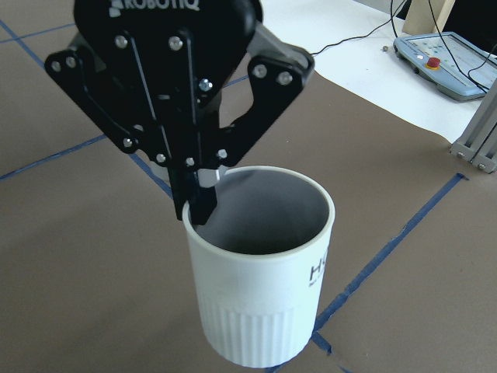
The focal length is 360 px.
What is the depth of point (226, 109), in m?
0.611
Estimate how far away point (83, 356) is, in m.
0.326
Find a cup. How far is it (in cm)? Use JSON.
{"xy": [269, 268], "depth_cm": 18.5}
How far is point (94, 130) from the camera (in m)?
0.548
